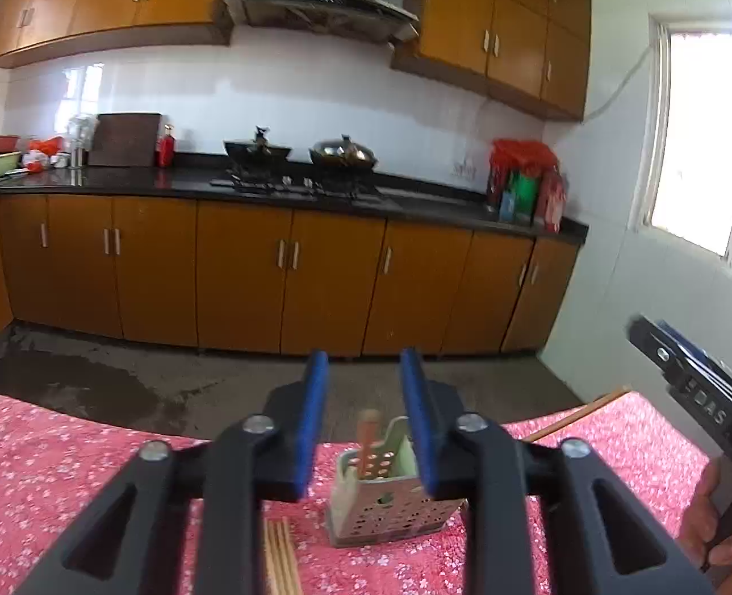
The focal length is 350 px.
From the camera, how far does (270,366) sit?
154.8 cm

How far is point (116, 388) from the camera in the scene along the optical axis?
1.142 metres

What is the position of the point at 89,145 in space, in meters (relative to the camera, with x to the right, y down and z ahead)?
(-1.524, -0.800, 1.325)

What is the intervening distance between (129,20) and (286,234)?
1307 millimetres

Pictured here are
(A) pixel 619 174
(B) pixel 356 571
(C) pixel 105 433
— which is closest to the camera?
(B) pixel 356 571

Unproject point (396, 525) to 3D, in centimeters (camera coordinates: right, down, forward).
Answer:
(3.0, 22.5, 29.0)

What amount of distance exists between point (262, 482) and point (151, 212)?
1414 mm

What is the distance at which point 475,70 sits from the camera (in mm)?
1384

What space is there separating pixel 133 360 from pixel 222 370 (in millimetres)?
439

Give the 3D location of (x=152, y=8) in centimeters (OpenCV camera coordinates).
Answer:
(-95.8, -125.7, 91.3)

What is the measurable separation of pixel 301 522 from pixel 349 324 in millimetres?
1273

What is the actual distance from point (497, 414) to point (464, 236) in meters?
0.844

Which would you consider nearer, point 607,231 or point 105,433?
point 105,433

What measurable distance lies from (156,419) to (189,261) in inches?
25.33

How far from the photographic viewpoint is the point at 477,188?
204.4 cm

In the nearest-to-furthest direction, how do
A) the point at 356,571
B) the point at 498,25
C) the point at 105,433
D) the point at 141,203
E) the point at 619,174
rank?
the point at 356,571, the point at 105,433, the point at 141,203, the point at 498,25, the point at 619,174

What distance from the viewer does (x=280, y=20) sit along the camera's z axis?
1.278 m

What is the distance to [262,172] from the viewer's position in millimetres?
1434

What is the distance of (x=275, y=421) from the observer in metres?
0.080

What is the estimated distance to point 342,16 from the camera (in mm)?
1196

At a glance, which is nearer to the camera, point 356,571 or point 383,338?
point 356,571

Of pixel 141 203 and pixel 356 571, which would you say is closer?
pixel 356 571

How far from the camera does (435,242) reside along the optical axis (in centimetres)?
150.1
